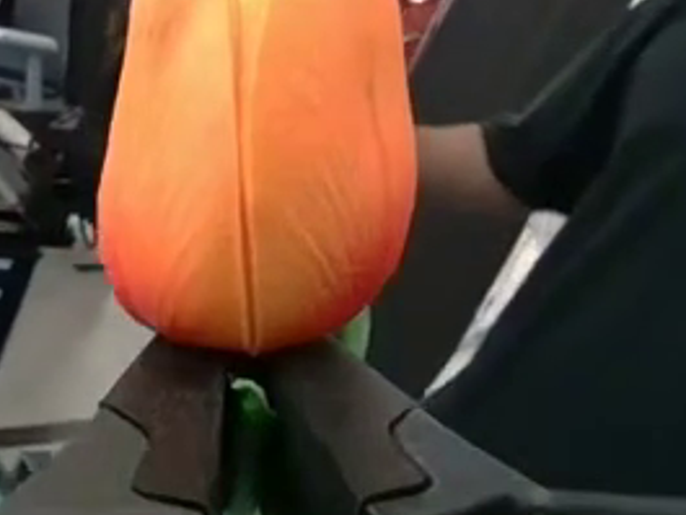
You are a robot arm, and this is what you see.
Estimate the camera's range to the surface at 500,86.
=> The surface at 500,86 appears at a camera distance of 236 cm.
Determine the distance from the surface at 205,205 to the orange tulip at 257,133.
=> The direct distance between the surface at 205,205 and the orange tulip at 257,133 works out to 1 cm.
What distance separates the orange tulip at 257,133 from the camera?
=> The orange tulip at 257,133 appears at a camera distance of 9 cm.
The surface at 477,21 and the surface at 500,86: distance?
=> Between the surface at 477,21 and the surface at 500,86, the distance is 23 cm.
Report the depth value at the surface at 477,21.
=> The surface at 477,21 has a depth from the camera of 246 cm.
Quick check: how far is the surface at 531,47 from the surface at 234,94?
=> The direct distance between the surface at 531,47 and the surface at 234,94 works out to 233 cm.
